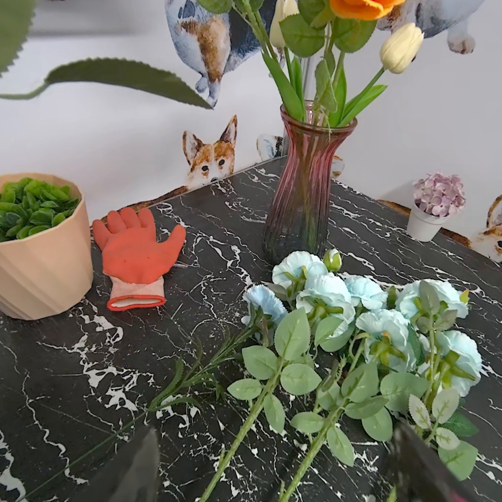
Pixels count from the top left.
Taking x to grow rightward, would the offset dx = x_object - x_centre for the pale blue frilly bloom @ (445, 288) be positive or negative?
Answer: positive
If a tool sits on the right side of the red glove in the camera's view and pushes it sideways, will the red glove move away from the gripper?
Answer: yes
Cutting the photo along a vertical line between the red glove and the pale blue frilly bloom, which half, left or right, would the pale blue frilly bloom end up in?
Answer: right
